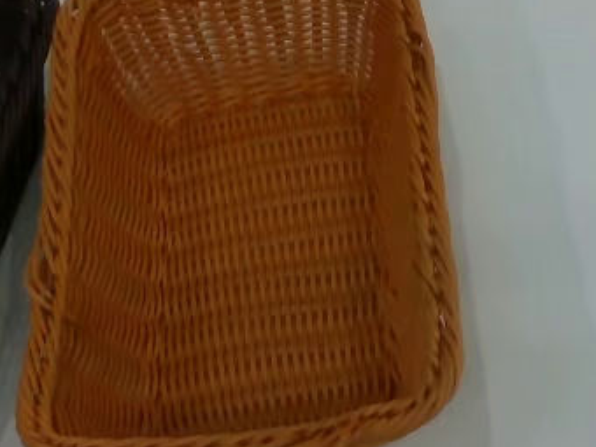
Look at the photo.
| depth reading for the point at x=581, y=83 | 61.7 cm |
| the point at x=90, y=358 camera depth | 51.4 cm |
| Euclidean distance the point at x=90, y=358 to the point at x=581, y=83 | 31.8 cm |
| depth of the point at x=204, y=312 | 57.6 cm |
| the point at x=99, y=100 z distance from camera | 60.7 cm |
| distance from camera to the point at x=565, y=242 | 56.1 cm |
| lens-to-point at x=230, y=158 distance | 63.1 cm |
